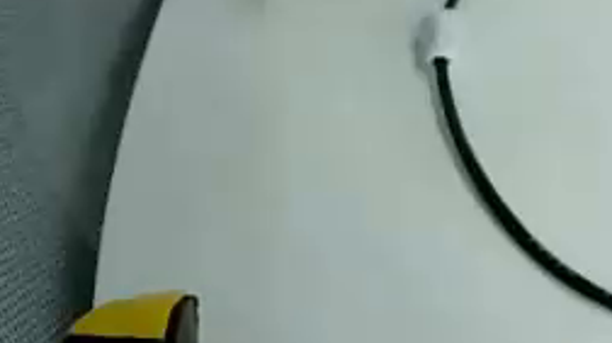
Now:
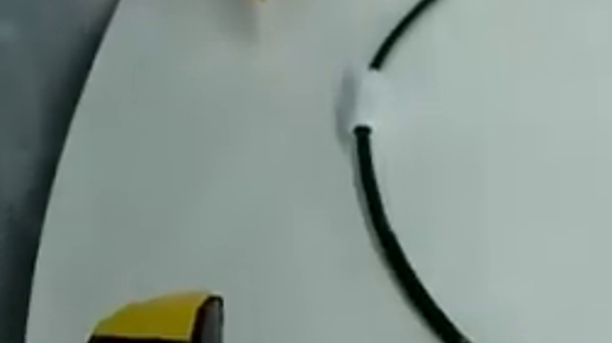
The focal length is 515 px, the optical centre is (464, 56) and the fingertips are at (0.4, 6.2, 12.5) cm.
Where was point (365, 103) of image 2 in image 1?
[443, 37]
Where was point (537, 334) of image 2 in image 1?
[592, 245]
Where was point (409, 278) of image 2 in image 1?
[485, 187]
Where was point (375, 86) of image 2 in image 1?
[451, 23]
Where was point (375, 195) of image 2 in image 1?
[454, 116]
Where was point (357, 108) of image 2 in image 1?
[435, 41]
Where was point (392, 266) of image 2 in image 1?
[470, 177]
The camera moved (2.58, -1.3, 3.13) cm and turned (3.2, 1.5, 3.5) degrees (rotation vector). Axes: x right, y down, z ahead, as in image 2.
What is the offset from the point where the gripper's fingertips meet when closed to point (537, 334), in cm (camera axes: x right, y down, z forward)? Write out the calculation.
Match in image 1: (592, 245)
Lens distortion: too large to triangulate
Estimated depth ≈ 16.2 cm
Right of the camera ≈ 2.6 cm
Down from the camera ≈ 9.8 cm
From the fingertips = (right, down, depth) − fingertips = (2.6, 9.8, 16.2) − (0.4, 6.2, 12.5) = (2.2, 3.6, 3.7) cm
Between the fingers? no
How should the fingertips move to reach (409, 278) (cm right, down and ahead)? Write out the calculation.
Match in image 1: (485, 187)
Lens distortion: too large to triangulate
Estimated depth ≈ 17.4 cm
Right of the camera ≈ -2.0 cm
Down from the camera ≈ 8.0 cm
From the fingertips = (right, down, depth) − fingertips = (-2.0, 8.0, 17.4) − (0.4, 6.2, 12.5) = (-2.4, 1.8, 4.9) cm
Between the fingers? no
